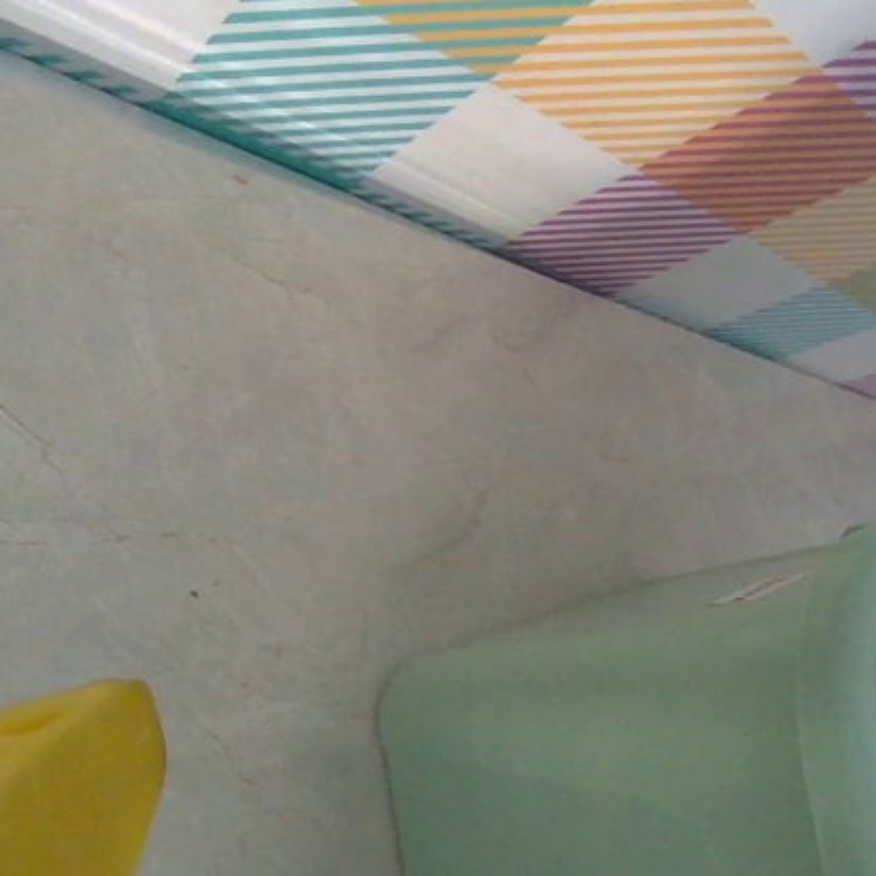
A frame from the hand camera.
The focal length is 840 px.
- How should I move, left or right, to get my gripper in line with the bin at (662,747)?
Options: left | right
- right
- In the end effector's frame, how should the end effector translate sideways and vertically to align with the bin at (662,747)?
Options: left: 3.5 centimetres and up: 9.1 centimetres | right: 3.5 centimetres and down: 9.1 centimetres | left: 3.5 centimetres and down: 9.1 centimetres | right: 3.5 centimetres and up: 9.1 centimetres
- right: 3.5 centimetres and down: 9.1 centimetres
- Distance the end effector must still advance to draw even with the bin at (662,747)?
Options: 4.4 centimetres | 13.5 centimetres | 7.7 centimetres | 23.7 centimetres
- 7.7 centimetres
